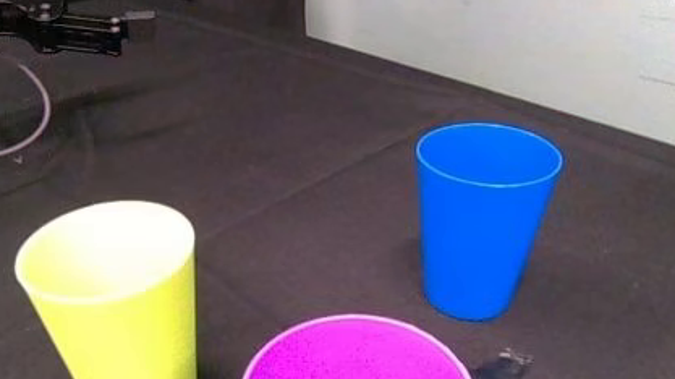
How wide does the hand have to open to take the blue cup @ <468, 256>?
[A] 12 cm
[B] 5 cm
[C] 8 cm
[D] 3 cm
B
What's the range from the camera to the blue cup @ <468, 256>?
[A] 49 cm
[B] 29 cm
B
What's the biggest dimension of the blue cup @ <468, 256>?
[A] 5 cm
[B] 10 cm
B
how far apart the yellow-green cup @ <104, 272> and the blue cup @ <468, 256>
[A] 16 cm
[B] 10 cm
[C] 24 cm
A
